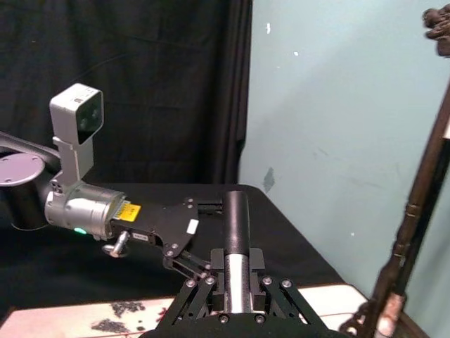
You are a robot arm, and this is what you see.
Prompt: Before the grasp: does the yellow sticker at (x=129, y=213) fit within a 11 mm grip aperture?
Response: no

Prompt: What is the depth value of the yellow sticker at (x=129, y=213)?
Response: 328 mm

